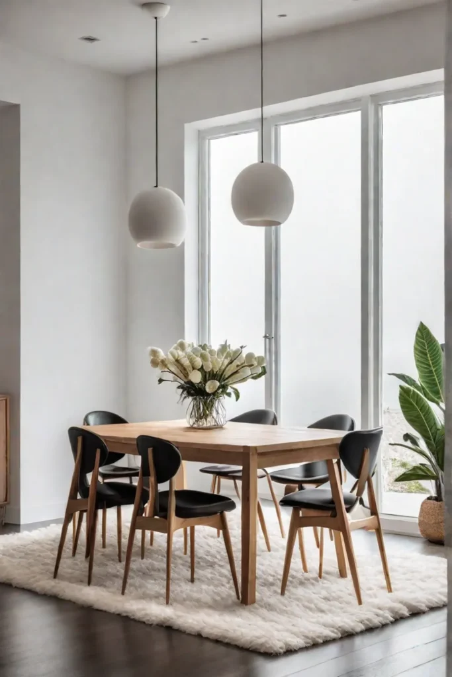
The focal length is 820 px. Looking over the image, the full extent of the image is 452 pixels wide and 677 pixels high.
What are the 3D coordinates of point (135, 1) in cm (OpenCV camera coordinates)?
(-57, -215, 519)

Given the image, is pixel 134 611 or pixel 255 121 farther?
pixel 255 121

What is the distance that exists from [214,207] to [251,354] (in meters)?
2.57

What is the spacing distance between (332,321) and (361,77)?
1696 millimetres

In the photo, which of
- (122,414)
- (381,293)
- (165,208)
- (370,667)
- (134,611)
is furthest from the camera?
(122,414)

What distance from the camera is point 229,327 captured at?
6.60 meters

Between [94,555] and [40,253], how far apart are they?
2462 mm

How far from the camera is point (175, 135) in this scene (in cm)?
660

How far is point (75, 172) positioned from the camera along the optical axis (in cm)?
640

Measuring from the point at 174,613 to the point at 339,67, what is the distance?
12.7 ft

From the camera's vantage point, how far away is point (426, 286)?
17.7 ft

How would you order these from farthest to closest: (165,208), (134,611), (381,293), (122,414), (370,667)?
(122,414), (381,293), (165,208), (134,611), (370,667)

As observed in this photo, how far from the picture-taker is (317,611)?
349 cm

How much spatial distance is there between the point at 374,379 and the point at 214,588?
7.45 feet

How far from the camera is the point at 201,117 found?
6438 mm

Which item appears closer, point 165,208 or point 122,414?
point 165,208

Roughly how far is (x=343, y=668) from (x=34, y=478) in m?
3.63

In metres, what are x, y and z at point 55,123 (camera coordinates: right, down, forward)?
(-1.30, -1.64, 6.24)

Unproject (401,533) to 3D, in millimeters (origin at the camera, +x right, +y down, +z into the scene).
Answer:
(1151, 1279, 5355)

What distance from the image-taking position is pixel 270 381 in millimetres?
6277

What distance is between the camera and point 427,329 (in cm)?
501

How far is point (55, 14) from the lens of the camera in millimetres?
5375

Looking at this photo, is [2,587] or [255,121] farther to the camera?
[255,121]
